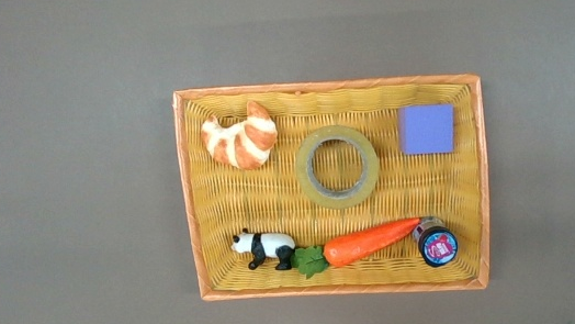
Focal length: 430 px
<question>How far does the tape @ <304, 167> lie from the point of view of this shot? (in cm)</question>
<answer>56.6 cm</answer>
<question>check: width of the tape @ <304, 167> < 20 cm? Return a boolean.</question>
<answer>true</answer>
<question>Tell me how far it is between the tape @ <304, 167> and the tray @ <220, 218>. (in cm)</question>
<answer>15.2 cm</answer>
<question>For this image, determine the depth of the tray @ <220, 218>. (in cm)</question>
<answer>61.4 cm</answer>
